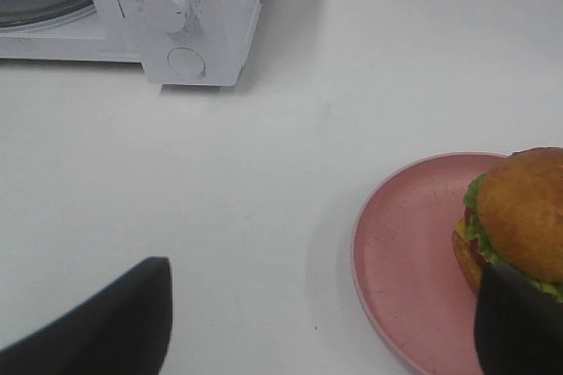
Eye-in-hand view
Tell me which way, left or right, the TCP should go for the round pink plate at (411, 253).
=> I'd say right.
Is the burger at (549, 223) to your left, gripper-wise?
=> No
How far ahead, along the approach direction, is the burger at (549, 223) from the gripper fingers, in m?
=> 0.164 meters ahead.
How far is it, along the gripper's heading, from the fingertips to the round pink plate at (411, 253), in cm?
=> Approx. 24.2 centimeters.
